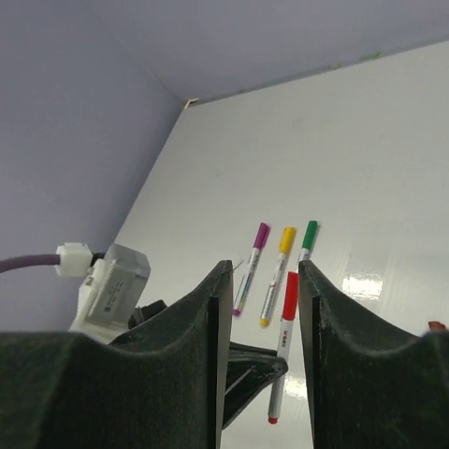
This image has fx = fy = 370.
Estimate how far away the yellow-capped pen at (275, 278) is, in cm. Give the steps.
Physical size ~ 13.8 cm
Edges: (262, 325), (290, 227)
Apparent size = sqrt((290 - 262)**2 + (325 - 227)**2) = 102 px
Distance from the camera = focal length * physical size / apparent size = 370 * 13.8 / 102 = 50.1 cm
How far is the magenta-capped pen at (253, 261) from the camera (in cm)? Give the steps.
Physical size ~ 13.8 cm
Edges: (235, 315), (266, 224)
Apparent size = sqrt((266 - 235)**2 + (315 - 224)**2) = 96 px
Distance from the camera = focal length * physical size / apparent size = 370 * 13.8 / 96 = 53.2 cm
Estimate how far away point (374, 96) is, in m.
0.57
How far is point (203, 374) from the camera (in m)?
0.08
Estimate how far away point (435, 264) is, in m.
0.39
